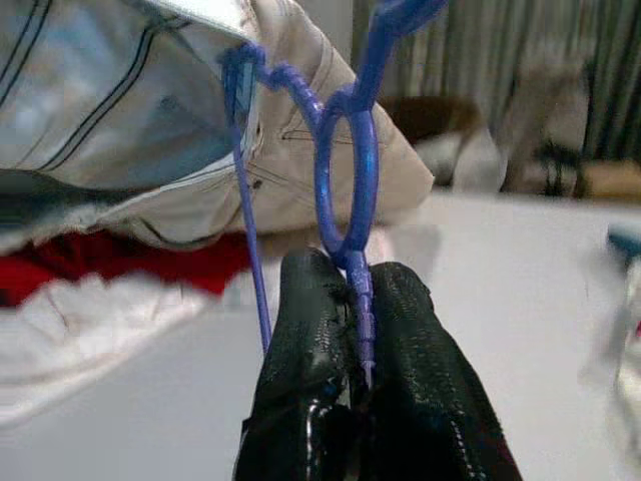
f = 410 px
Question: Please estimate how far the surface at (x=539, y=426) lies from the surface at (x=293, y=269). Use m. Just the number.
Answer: 0.26

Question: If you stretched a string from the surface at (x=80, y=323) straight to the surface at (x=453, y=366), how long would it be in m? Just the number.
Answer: 0.35

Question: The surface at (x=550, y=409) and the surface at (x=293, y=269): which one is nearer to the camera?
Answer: surface at (x=293, y=269)

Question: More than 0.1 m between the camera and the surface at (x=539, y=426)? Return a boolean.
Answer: true

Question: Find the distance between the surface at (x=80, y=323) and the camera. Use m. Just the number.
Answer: 0.33

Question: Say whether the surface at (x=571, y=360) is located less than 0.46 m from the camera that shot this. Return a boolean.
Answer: true

